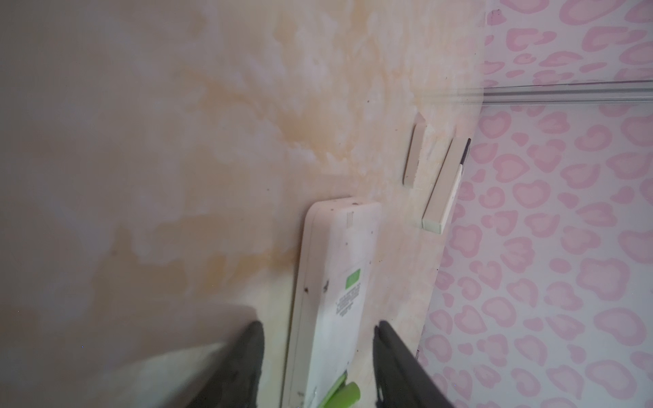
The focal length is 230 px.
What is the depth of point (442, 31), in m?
0.210
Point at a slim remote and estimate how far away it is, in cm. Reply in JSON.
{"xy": [441, 184], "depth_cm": 33.0}
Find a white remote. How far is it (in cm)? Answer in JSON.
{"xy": [339, 264], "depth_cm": 10.6}
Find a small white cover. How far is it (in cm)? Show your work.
Pixel: (413, 155)
Edges: (407, 187), (422, 115)
Size in the image = sqrt((422 - 407)^2 + (187 - 115)^2) = 74 px
Actual size ≈ 6.6 cm
Distance = focal length * actual size / size in the image = 230 * 6.6 / 74 = 20.5 cm
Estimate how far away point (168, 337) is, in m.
0.067
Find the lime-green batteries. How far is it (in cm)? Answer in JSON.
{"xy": [348, 392], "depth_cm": 14.8}
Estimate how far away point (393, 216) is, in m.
0.211
